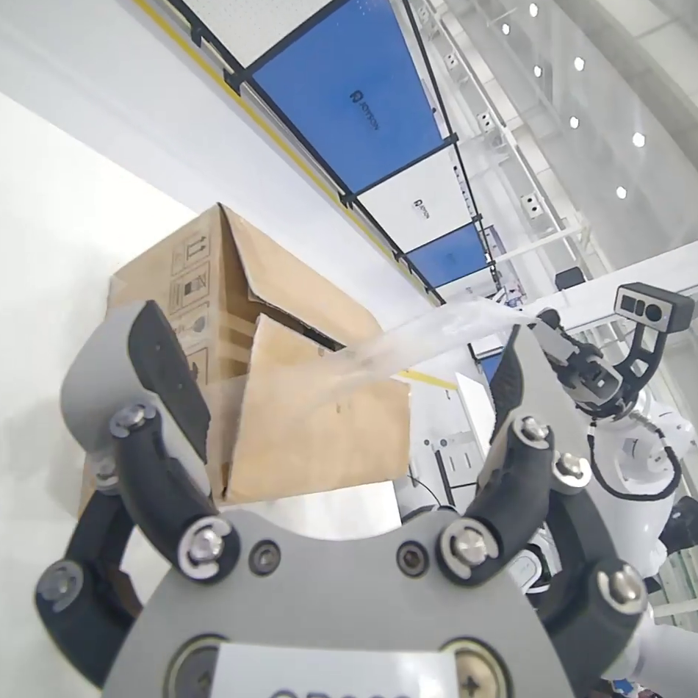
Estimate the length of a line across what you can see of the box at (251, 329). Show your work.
Real size ~ 27.1 cm
Edges: (192, 221), (338, 487)
Size in the image = sqrt((338 - 192)**2 + (487 - 221)**2) = 303 px
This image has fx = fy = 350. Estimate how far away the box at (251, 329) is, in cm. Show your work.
Distance from the camera = focal length * real size / size in the image = 350 * 27.1 / 303 = 31.3 cm
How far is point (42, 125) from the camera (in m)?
0.352
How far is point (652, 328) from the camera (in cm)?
34.1
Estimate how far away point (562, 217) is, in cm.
702.0
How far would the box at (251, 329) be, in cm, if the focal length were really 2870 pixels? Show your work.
Distance from the camera = focal length * real size / size in the image = 2870 * 27.1 / 303 = 256.7 cm
